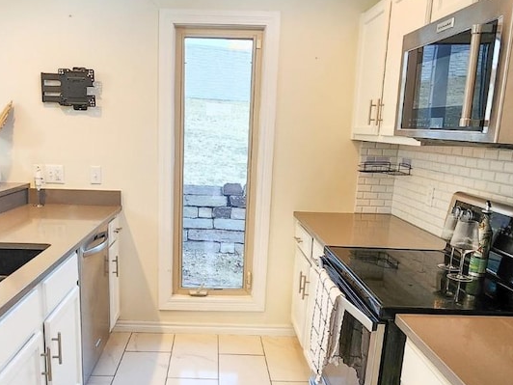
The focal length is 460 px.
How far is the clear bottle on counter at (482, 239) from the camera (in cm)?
168.3
